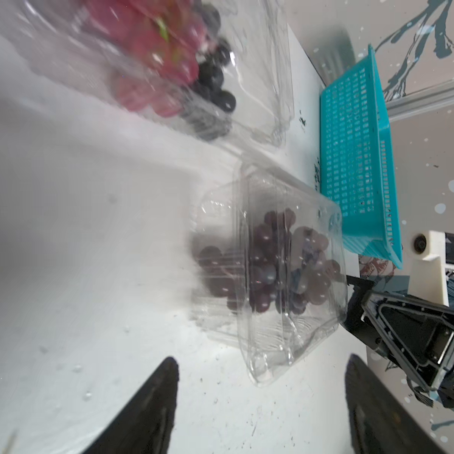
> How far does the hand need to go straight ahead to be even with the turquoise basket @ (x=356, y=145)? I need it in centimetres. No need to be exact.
37 cm from the fingertips.
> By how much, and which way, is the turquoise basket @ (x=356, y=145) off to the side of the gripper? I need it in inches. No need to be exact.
6 in right to line up with the turquoise basket @ (x=356, y=145).
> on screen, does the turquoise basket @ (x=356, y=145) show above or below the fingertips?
In the camera image, the turquoise basket @ (x=356, y=145) is above the fingertips.
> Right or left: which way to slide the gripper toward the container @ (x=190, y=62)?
Confirmed: left.
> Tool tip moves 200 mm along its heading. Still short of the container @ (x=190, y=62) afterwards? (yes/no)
no
